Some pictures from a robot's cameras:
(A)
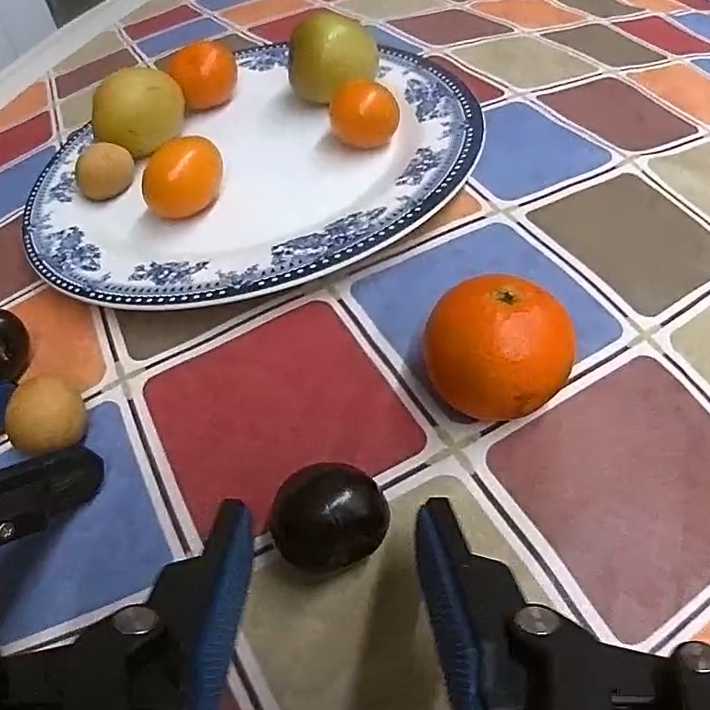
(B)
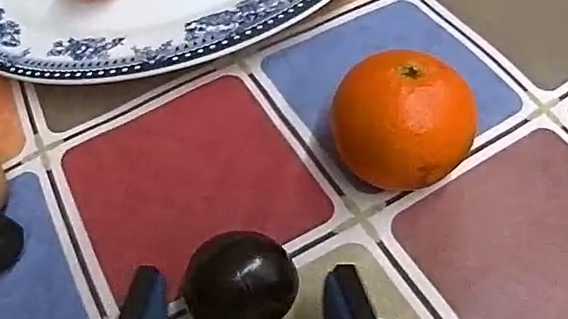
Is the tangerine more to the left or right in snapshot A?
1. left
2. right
2
